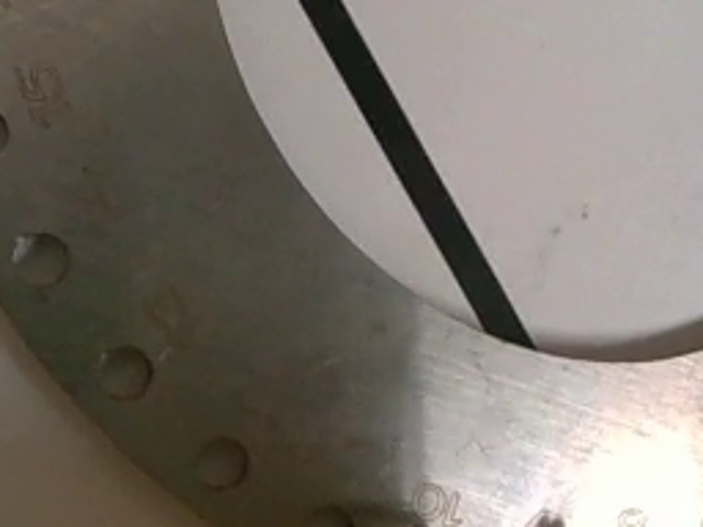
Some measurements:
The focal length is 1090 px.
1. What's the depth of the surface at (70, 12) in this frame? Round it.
The camera sees the surface at (70, 12) at a depth of 0.09 m.
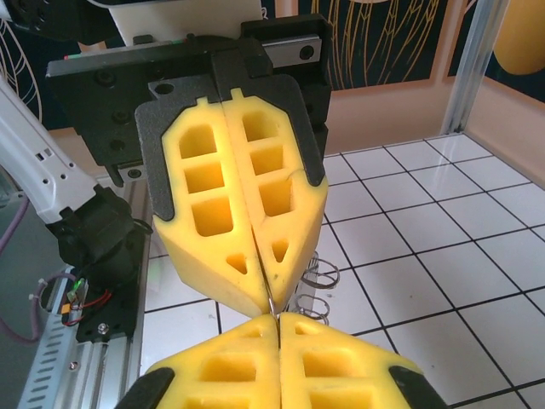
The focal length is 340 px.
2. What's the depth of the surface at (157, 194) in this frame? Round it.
The camera sees the surface at (157, 194) at a depth of 0.09 m.
